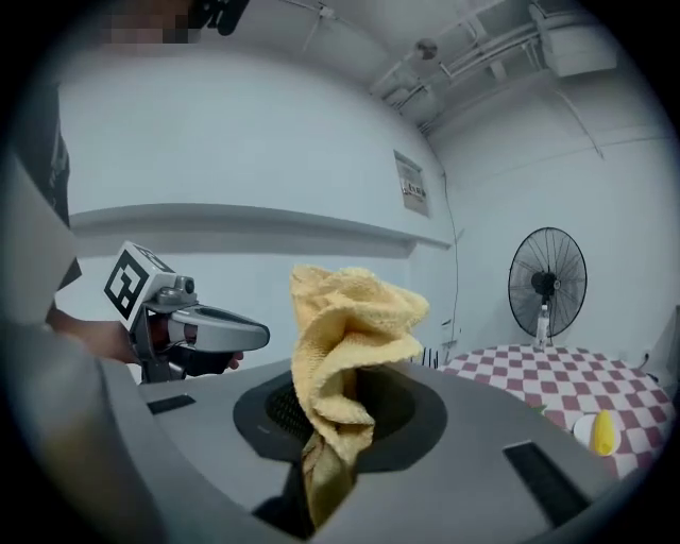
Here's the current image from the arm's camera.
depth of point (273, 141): 0.637 meters.
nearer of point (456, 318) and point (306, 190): Point (306, 190).
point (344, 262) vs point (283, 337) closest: Point (283, 337).
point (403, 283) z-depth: 1.306 meters.
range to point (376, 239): 1.163 meters.
